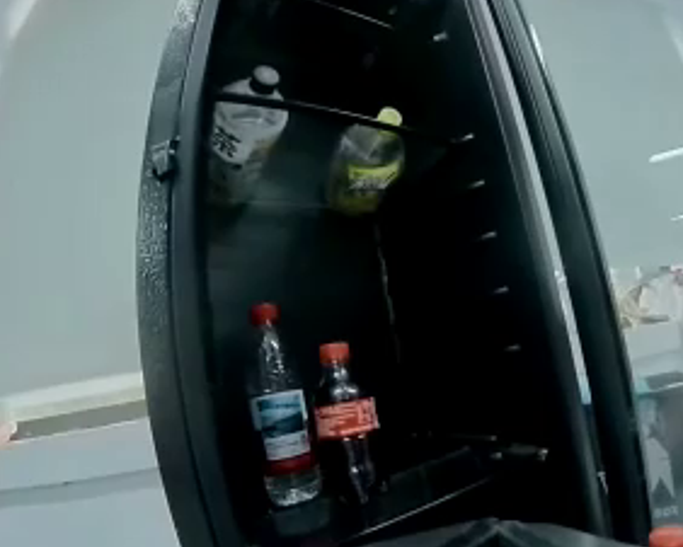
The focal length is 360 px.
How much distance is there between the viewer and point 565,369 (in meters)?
0.320

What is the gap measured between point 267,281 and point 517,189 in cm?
37.9

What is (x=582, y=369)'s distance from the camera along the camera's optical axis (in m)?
0.314

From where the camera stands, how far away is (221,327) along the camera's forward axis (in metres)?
0.539

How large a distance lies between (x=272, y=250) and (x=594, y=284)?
46.2 centimetres

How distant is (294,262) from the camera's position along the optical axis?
605 millimetres

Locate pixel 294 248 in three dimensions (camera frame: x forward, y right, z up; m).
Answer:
(0.612, -0.074, 0.040)

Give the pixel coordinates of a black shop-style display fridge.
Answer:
(192, 202)

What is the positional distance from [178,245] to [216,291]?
33.0cm

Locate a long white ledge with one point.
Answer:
(37, 444)

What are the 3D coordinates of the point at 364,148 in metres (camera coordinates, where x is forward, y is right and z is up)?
(0.542, 0.027, 0.181)

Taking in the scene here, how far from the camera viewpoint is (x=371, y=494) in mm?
331

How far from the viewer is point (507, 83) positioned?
1.311ft

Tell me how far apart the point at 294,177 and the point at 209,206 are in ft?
0.474

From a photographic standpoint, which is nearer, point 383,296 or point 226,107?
point 226,107

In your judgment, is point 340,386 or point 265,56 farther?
point 265,56

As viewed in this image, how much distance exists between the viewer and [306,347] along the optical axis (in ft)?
1.872

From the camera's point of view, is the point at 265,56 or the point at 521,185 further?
the point at 265,56

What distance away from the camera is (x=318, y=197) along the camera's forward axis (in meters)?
0.649
